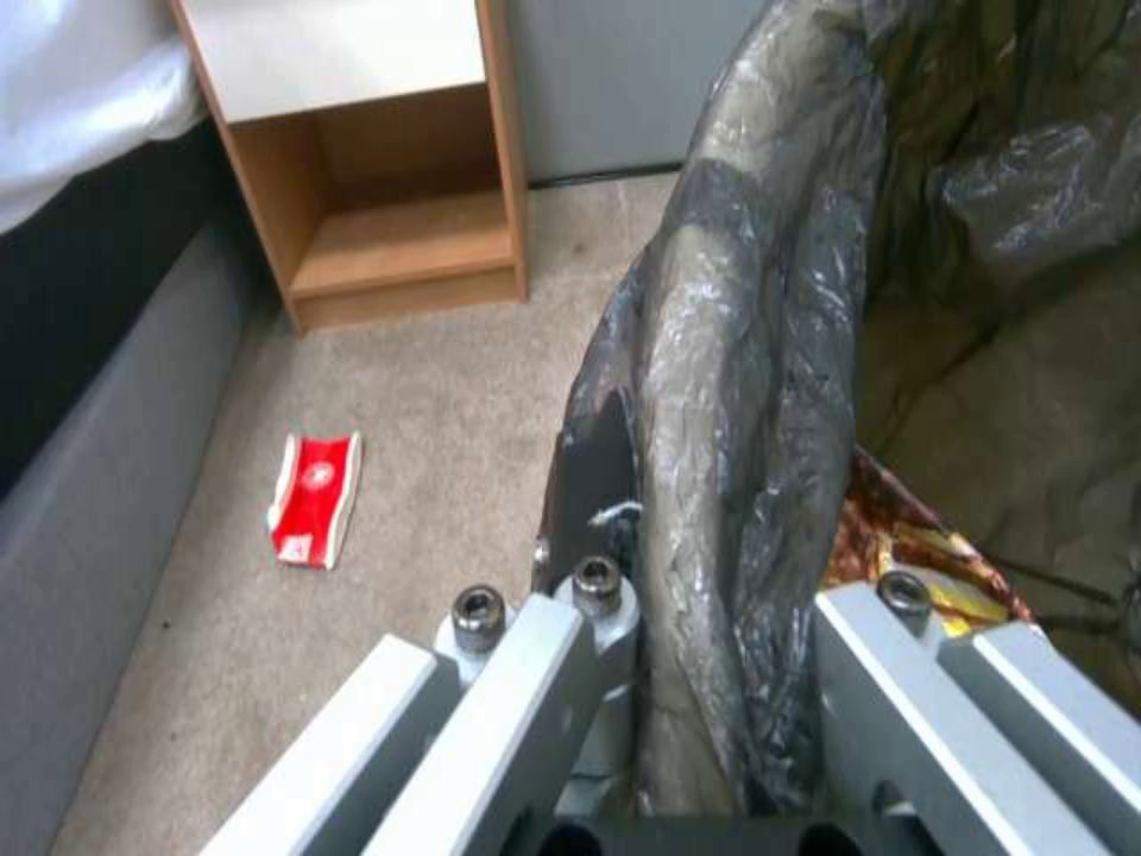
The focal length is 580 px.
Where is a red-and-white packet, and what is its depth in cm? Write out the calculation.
Pixel: (307, 518)
Endpoints: (276, 485), (352, 505)
Size in the image = sqrt((352 - 276)^2 + (505 - 485)^2) = 79 px
Actual size: about 10.5 cm
Distance = focal length * actual size / size in the image = 580 * 10.5 / 79 = 77.1 cm
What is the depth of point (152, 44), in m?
0.694
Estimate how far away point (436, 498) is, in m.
0.732
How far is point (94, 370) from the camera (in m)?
0.619
